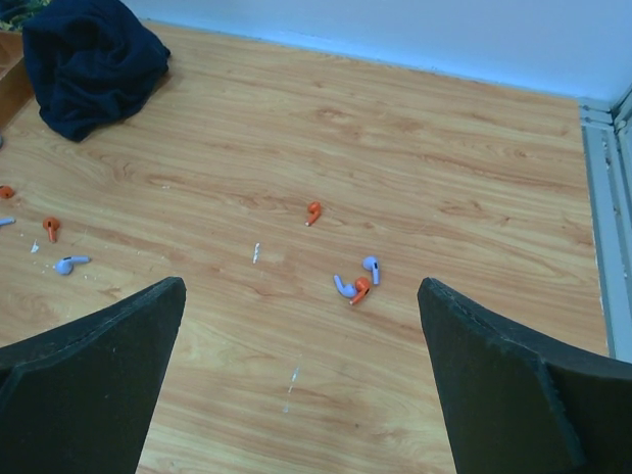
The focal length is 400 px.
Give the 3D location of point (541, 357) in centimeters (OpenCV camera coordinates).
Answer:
(4.4, 2.3, 7.7)

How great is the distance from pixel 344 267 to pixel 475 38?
0.45 meters

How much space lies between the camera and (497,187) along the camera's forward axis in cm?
51.2

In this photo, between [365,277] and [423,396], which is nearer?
[423,396]

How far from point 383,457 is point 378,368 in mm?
76

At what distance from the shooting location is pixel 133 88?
1.874ft

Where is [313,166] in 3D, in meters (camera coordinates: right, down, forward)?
(-0.003, -0.094, 0.529)

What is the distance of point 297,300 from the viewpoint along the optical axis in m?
0.42

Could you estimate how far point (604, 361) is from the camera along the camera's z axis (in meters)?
0.08

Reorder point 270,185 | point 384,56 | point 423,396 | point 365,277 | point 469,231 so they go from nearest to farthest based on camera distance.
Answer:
1. point 423,396
2. point 365,277
3. point 469,231
4. point 270,185
5. point 384,56

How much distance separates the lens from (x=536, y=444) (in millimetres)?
73

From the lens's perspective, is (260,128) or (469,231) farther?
(260,128)

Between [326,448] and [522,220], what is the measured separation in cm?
34.8

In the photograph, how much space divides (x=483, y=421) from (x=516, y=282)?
38.4 cm

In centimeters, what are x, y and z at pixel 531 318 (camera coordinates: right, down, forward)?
(22.5, 8.5, 41.0)

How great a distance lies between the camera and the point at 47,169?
20.46 inches

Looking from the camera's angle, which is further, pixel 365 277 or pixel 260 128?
pixel 260 128

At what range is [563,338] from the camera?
39.8cm

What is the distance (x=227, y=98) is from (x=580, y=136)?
52.7cm

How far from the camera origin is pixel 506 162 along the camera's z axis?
538mm

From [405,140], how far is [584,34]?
313mm

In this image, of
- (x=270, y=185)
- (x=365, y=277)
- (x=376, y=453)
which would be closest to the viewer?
(x=376, y=453)

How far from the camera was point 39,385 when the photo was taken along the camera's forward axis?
0.07 meters
